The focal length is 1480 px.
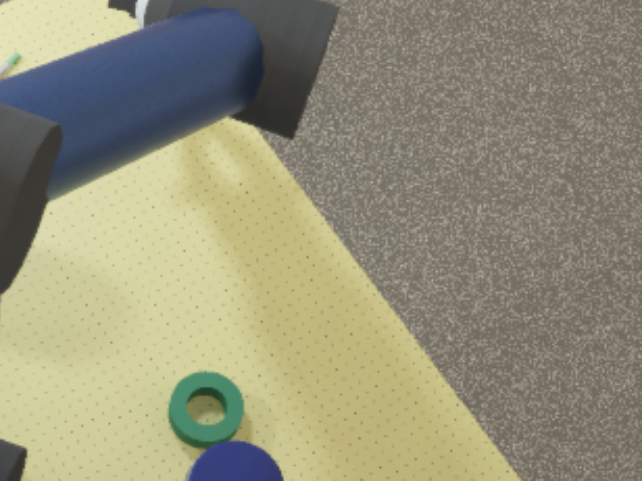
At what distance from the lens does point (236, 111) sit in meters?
0.917

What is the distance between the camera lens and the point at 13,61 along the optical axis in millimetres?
1270

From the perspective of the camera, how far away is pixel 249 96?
908 mm

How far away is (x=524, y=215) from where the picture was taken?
86.12 inches
